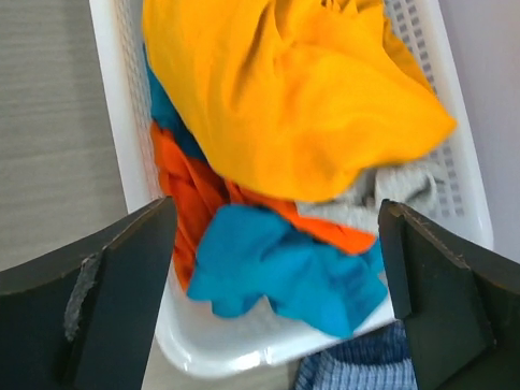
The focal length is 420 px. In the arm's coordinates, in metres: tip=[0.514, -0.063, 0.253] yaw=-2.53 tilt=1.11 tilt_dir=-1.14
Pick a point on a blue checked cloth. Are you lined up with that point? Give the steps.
Blue checked cloth: pixel (360, 378)
Going straight down, the gripper lands at: (217, 224)
Gap right in the image ≈ 0.127 m
Gap up in the image ≈ -0.116 m
Image right, in the arm's axes = (cos(yaw), sin(yaw)) = (cos(-2.53), sin(-2.53)) = (-0.819, -0.574)
Image up, in the arm's axes = (-sin(yaw), cos(yaw)) = (0.574, -0.819)
Move = gap right * image right + gap up * image up = 0.127 * (-0.819, -0.574) + (-0.116) * (0.574, -0.819) = (-0.171, 0.022) m
Target = tip + move = (0.514, -0.063) + (-0.171, 0.022) = (0.343, -0.041) m
Distance to move = sqrt((-0.171)^2 + 0.022^2) = 0.172 m
Lined up (within 0.02 m)? 0.172 >= 0.02, so no
